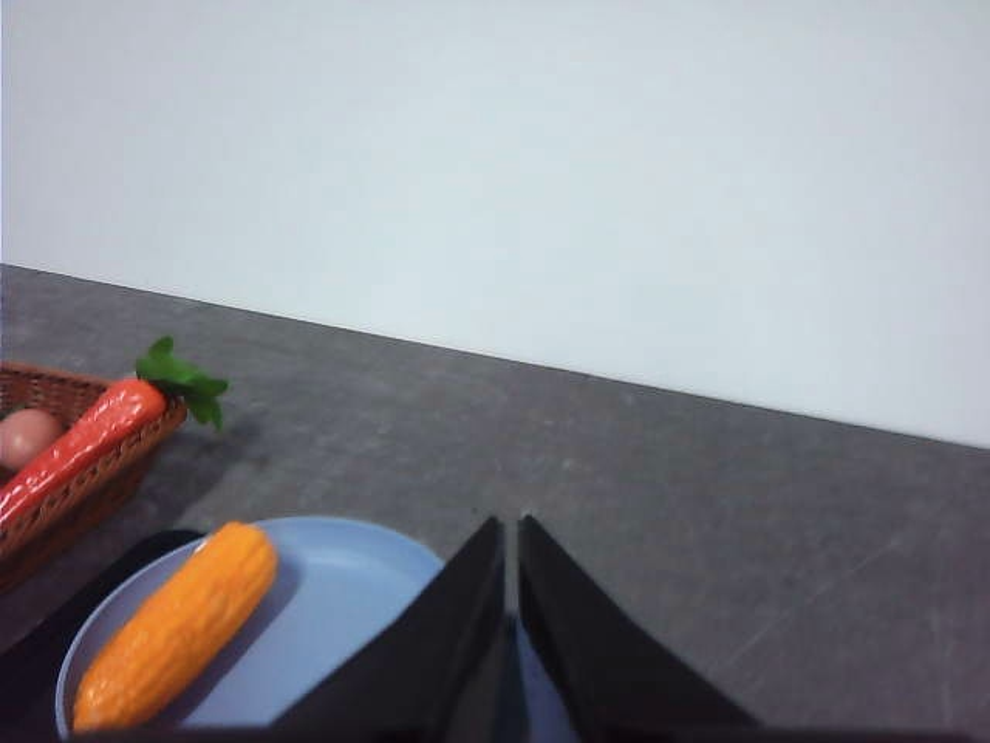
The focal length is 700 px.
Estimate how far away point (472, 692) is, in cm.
8.5
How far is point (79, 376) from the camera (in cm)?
52.6
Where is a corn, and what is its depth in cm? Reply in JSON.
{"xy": [174, 624], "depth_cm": 34.0}
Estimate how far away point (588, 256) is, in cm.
72.4
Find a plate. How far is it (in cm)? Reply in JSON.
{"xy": [331, 621], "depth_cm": 40.7}
